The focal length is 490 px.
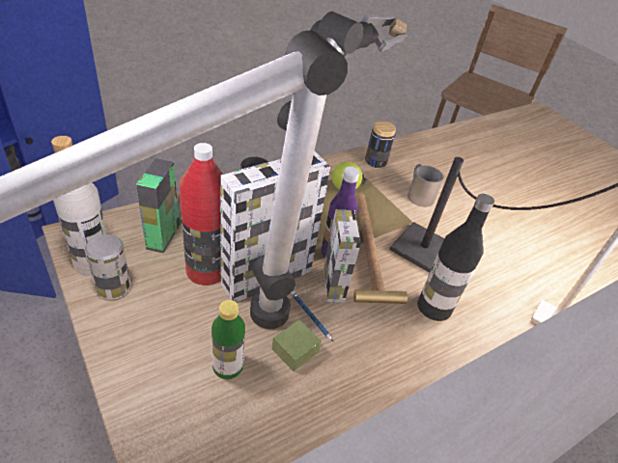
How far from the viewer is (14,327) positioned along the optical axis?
1.892m

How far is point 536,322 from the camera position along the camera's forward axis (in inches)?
41.43

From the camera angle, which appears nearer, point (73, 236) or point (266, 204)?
point (266, 204)

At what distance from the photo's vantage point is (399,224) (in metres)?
1.240

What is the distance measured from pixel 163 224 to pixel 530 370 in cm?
84.3

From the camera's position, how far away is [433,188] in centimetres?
126.0

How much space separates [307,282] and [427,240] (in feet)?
0.993

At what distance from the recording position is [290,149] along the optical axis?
28.00 inches

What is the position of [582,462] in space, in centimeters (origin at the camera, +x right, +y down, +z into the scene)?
(98.2, 82.9, 177.5)

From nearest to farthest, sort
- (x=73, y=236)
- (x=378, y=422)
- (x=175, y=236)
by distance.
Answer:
(x=378, y=422), (x=73, y=236), (x=175, y=236)

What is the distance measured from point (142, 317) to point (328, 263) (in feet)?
1.252

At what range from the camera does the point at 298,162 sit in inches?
28.39

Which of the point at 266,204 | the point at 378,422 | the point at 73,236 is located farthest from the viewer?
the point at 73,236

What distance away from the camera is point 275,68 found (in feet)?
2.010

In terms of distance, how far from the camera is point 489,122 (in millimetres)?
1678

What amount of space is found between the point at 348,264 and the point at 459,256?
206 millimetres

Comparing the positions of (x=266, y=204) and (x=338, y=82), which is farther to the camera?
(x=266, y=204)

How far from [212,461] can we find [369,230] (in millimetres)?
614

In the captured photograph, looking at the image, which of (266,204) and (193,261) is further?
(193,261)

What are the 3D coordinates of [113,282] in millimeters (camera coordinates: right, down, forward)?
(-369, 96, 935)

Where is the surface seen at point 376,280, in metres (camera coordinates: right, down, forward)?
(0.144, 0.104, 1.061)

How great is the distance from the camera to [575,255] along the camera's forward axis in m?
1.236

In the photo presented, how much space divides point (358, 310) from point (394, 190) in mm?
435
